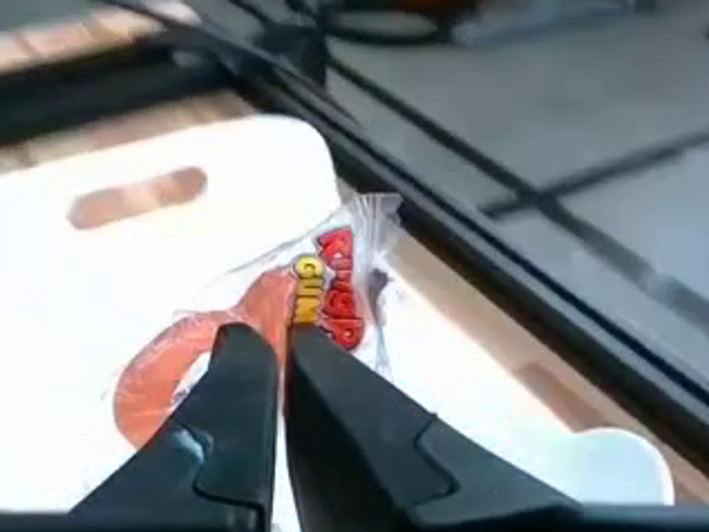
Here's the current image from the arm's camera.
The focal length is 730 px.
What's the camera depth reading for pixel (399, 7)? (in centimeters) Roughly is fine.
276 cm

What's the depth to pixel (499, 240)? (in centimeters) Roughly is fine.
34 cm

Find the distance between pixel (65, 43) and the camera. (in centimeters) Roughly is fine.
51 cm

Give me the difference in range between pixel (213, 206) and pixel (372, 450), the first being farther. (in centimeters) Roughly is fine.
21 cm

Is it pixel (432, 117) or pixel (625, 463) that's closer to the camera?
pixel (625, 463)

Based on this photo, what's the distance between pixel (65, 43) and pixel (432, 117)? (in centimeters) Roughly is fine.
178 cm

